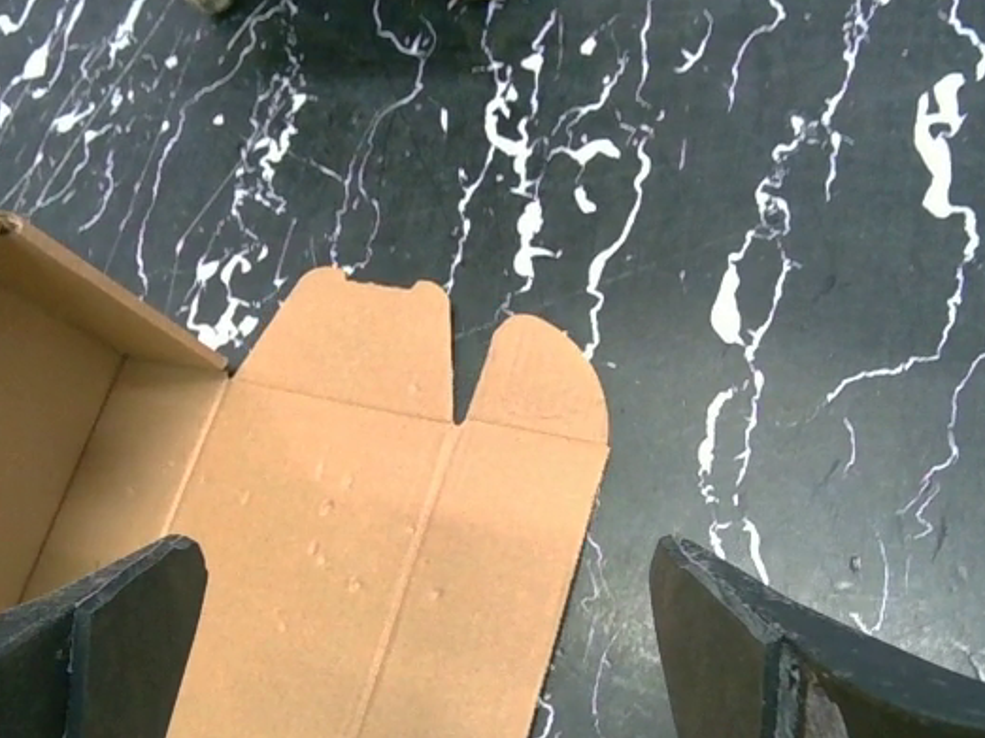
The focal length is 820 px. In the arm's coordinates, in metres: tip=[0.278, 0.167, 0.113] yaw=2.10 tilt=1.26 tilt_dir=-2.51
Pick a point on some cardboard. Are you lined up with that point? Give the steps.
Cardboard: at (382, 521)
Going straight down, the gripper lands at: (536, 639)
Gap right in the image ≈ -0.048 m
Gap up in the image ≈ 0.039 m
Image right, in the arm's axes = (cos(yaw), sin(yaw)) = (cos(2.10), sin(2.10)) = (-0.505, 0.863)
Image up, in the arm's axes = (-sin(yaw), cos(yaw)) = (-0.863, -0.505)
Move = gap right · image right + gap up · image up = -0.048 · (-0.505, 0.863) + 0.039 · (-0.863, -0.505) = (-0.009, -0.061) m
Target = tip + move = (0.278, 0.167) + (-0.009, -0.061) = (0.269, 0.106) m
Length of the move = √((-0.009)² + (-0.061)²) = 0.062 m
Lined up (within 0.02 m)? 0.062 ≥ 0.02, so no
